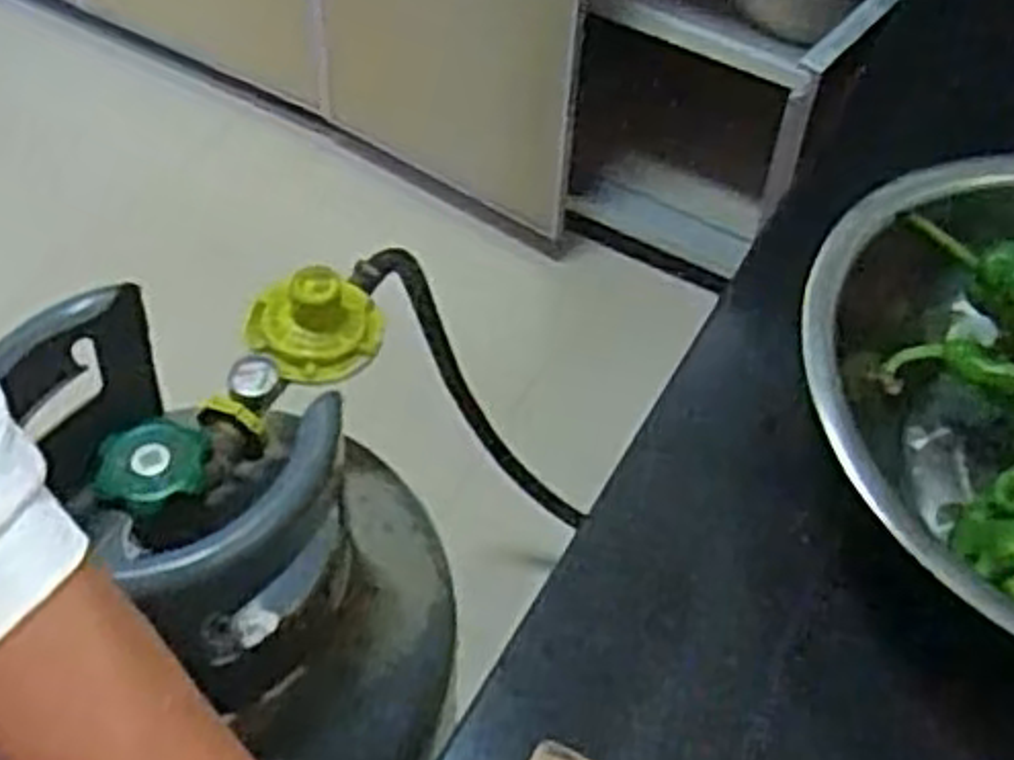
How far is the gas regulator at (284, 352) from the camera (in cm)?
71.6
